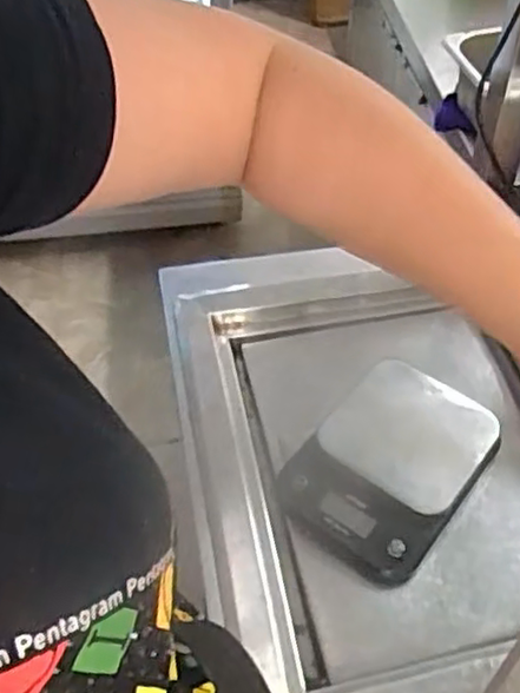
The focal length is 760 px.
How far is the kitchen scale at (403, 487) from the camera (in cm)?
69.1
